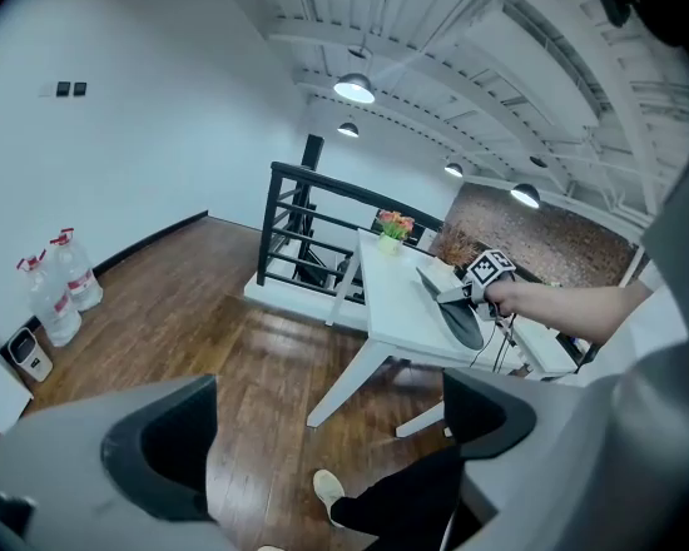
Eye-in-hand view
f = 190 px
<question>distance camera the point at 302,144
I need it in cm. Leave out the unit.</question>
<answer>494.9</answer>
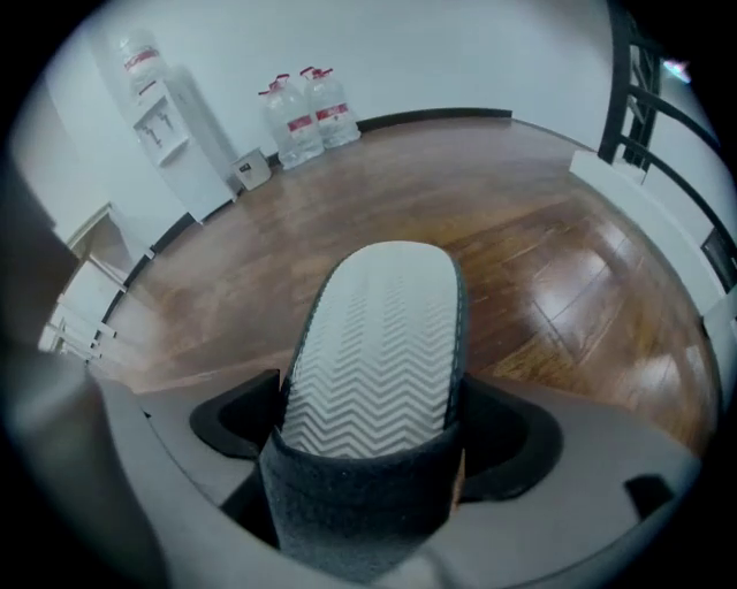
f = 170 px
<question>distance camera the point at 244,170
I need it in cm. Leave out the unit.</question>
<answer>75.0</answer>
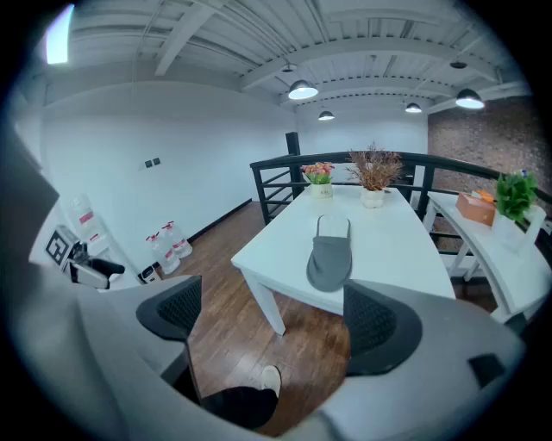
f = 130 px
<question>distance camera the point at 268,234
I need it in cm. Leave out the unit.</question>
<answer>51.1</answer>
